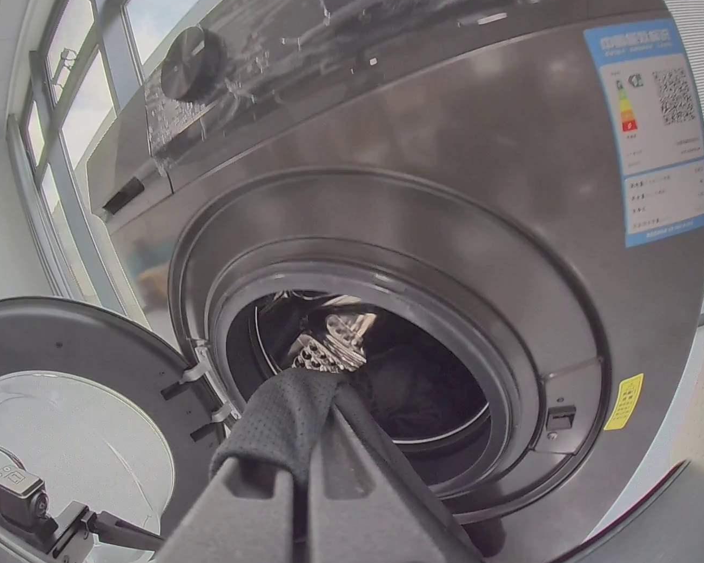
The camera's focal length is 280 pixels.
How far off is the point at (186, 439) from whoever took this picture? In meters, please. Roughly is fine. 0.32
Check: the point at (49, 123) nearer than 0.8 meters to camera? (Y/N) N
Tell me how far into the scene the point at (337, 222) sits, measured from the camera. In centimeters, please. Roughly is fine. 19
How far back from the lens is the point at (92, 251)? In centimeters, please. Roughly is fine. 176
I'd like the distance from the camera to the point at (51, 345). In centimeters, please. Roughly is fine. 20
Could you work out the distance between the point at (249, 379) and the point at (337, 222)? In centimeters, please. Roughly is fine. 27
